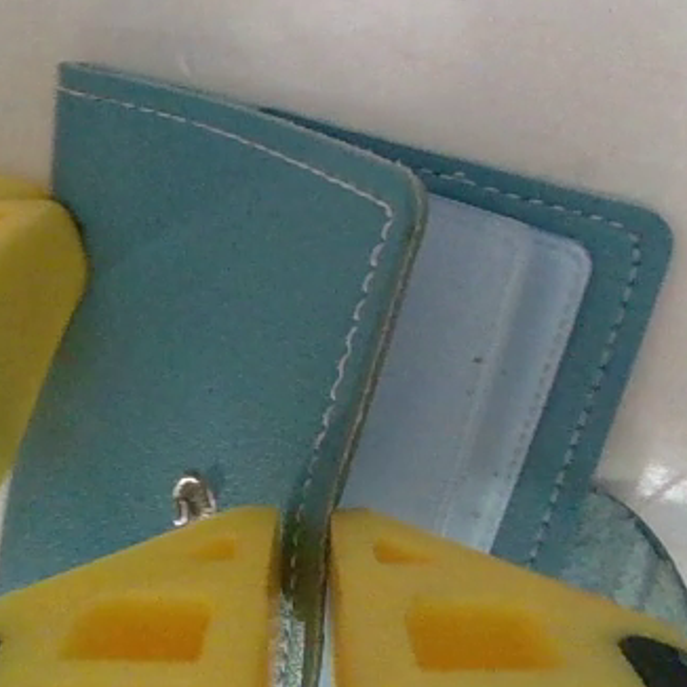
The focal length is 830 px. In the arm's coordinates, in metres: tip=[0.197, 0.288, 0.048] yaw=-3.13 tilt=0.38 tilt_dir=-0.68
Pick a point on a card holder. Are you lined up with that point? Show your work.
Card holder: at (234, 315)
Going straight down, the gripper lands at: (342, 476)
Offset right in the image ≈ -0.017 m
Offset up in the image ≈ 0.019 m
Image right, in the arm's axes = (cos(yaw), sin(yaw)) = (cos(-3.13), sin(-3.13)) = (-1.000, -0.012)
Image up, in the arm's axes = (-sin(yaw), cos(yaw)) = (0.012, -1.000)
Move = offset right × image right + offset up × image up = -0.017 × (-1.000, -0.012) + 0.019 × (0.012, -1.000) = (0.017, -0.019) m
Target = tip + move = (0.197, 0.288) + (0.017, -0.019) = (0.214, 0.269) m
Length of the move = √(0.017² + (-0.019)²) = 0.025 m
Lined up (within 0.02 m)? 0.025 ≥ 0.02, so no
